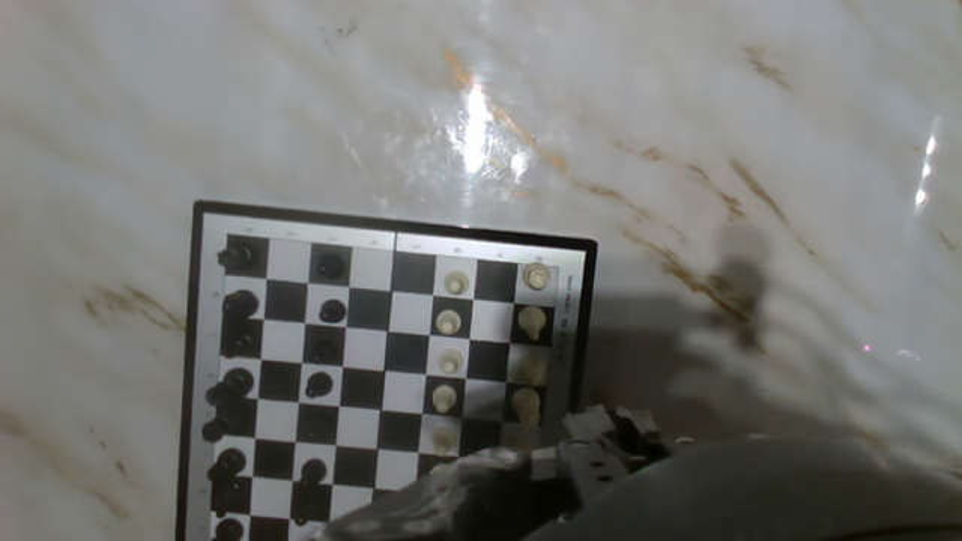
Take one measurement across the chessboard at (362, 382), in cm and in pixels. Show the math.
True size ≈ 21.7 cm
Opposite edges: (185, 370), (578, 397)
Size in pixels = √((578 − 185)² + (397 − 370)²) = 394 px
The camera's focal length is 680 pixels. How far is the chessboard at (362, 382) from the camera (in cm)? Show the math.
Depth = focal length × true size ÷ size in pixels = 680 × 21.7 ÷ 394 = 37.5 cm
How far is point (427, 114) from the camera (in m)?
0.378
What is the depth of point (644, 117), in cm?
37.8
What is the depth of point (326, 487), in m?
0.382
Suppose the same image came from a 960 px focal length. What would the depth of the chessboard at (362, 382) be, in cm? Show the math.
Depth = focal length × true size ÷ size in pixels = 960 × 21.7 ÷ 394 = 52.9 cm
